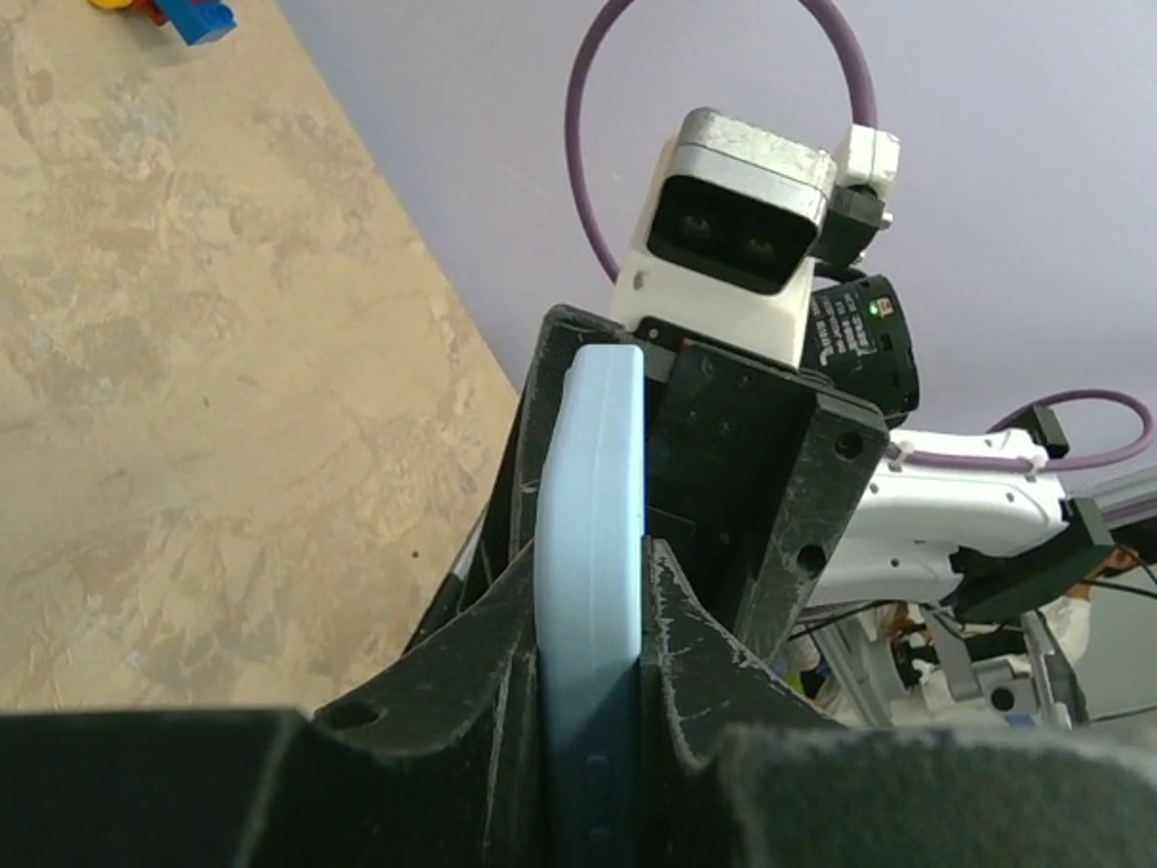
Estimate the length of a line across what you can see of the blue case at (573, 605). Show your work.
Physical span ≈ 1.2 cm
Edges: (535, 605), (640, 605)
Apparent span = 640 - 535 = 105 px
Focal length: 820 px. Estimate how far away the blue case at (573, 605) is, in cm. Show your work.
Depth = focal length * physical span / apparent span = 820 * 1.2 / 105 = 9.4 cm
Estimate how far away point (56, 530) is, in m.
0.350
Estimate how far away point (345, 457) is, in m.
0.532
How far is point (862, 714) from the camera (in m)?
1.431
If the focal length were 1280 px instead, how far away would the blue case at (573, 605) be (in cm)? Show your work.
Depth = focal length * physical span / apparent span = 1280 * 1.2 / 105 = 14.6 cm
